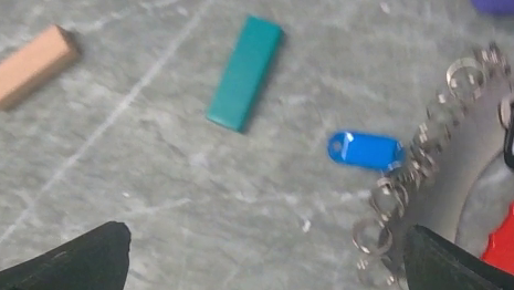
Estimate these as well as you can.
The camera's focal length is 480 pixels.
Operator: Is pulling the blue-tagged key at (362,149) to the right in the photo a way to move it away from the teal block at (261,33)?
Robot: yes
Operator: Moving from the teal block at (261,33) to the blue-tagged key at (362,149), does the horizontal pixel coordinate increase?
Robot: yes
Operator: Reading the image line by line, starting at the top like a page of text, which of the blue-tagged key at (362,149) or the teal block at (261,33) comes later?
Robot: the blue-tagged key
